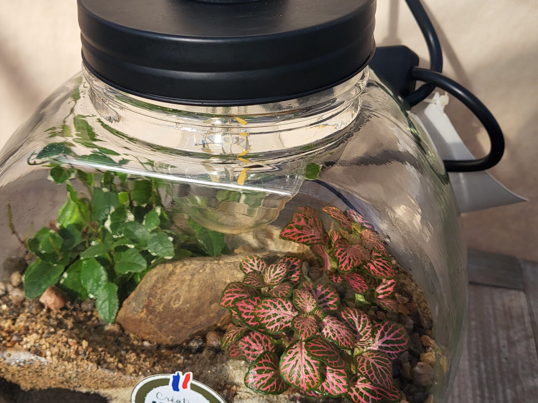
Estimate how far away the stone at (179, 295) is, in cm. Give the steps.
Edge pixels: (116, 315), (229, 315)
Real span ≈ 5.7 cm
Span in pixels = 229 - 116 = 113 px
Focal length ≈ 640 px
Distance from the camera = focal length × real span / span in pixels = 640 × 5.7 / 113 = 32.3 cm
